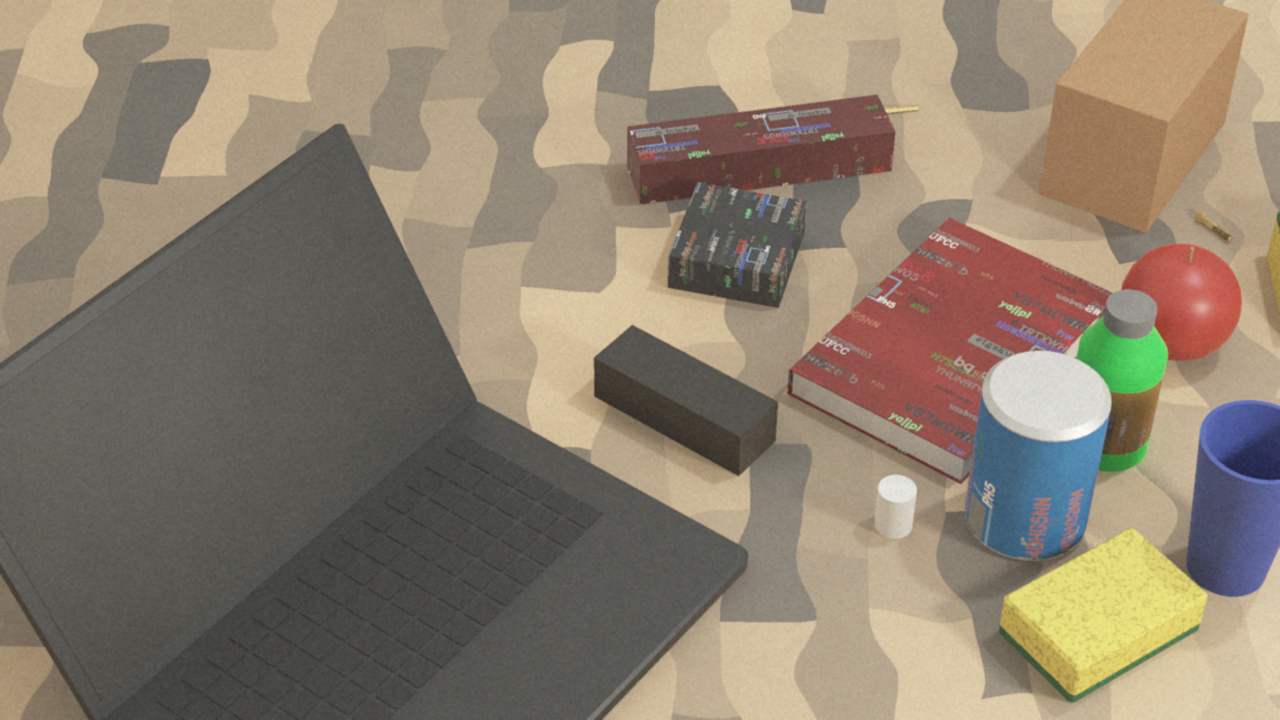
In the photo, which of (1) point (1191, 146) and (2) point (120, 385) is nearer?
(2) point (120, 385)

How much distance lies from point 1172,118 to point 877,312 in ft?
0.794

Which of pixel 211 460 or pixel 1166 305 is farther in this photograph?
pixel 1166 305

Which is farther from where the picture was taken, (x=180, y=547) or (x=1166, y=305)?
(x=1166, y=305)

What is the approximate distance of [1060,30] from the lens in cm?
176.9

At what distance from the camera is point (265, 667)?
129.1 centimetres

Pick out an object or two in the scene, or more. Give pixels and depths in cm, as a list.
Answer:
- cup (1235, 501): 128.6 cm

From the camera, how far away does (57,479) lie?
124.1cm

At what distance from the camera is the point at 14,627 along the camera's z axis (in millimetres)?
1329

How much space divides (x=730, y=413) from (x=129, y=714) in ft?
1.321

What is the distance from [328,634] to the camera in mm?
1310

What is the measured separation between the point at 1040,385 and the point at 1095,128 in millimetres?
306

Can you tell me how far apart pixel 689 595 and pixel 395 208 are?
1.378 feet

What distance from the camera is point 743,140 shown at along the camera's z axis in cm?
160.6

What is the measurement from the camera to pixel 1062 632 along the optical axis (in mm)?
1287

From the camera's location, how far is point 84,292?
154.3cm

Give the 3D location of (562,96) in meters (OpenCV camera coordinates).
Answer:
(-0.058, -0.197, 1.705)

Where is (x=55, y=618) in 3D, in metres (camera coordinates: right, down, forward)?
(-0.318, 0.141, 1.242)
